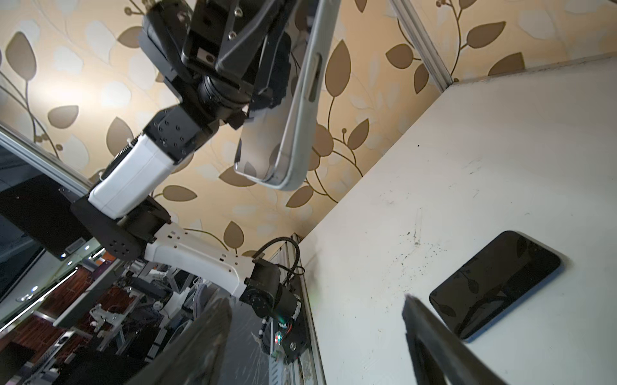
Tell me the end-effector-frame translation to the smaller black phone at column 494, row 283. Right by 0.226m / down by 0.134m / forward by 0.134m.
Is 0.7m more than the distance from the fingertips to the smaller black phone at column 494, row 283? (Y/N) Y.
